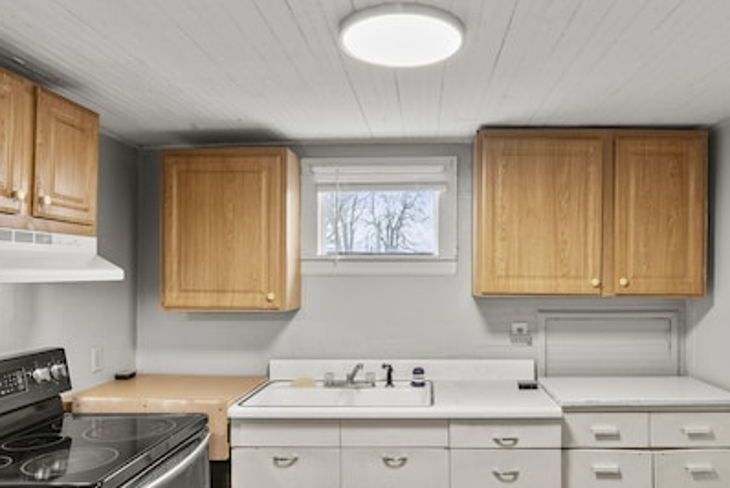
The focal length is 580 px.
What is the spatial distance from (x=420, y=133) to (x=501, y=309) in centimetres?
100

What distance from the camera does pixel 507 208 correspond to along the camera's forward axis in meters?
2.71

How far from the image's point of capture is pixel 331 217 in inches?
124

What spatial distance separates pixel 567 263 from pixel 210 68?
1.74 metres

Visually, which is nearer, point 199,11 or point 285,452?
point 199,11

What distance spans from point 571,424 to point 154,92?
2119mm

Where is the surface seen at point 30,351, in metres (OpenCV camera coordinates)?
(-1.33, 0.44, 2.44)

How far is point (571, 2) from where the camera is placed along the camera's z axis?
4.77ft

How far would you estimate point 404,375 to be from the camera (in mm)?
2964

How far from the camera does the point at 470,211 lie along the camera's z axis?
10.00ft

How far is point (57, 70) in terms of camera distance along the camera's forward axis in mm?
2063

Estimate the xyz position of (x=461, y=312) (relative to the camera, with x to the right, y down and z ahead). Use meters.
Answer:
(0.52, 0.37, 3.03)

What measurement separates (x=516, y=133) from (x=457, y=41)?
1.17 meters

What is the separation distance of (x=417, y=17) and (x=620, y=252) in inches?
66.0

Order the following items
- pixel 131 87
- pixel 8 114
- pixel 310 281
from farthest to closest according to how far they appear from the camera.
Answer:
1. pixel 310 281
2. pixel 131 87
3. pixel 8 114

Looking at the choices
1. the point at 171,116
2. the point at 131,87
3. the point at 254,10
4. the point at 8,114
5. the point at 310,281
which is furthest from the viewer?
the point at 310,281

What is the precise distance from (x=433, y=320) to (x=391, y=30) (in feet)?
5.86

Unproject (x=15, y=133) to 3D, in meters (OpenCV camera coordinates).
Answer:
(-1.06, -0.33, 1.89)

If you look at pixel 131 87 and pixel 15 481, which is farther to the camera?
pixel 131 87

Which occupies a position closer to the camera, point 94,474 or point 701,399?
point 94,474

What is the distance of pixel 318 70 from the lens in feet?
6.53

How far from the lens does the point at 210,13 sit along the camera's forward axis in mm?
1586

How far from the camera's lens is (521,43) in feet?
5.64
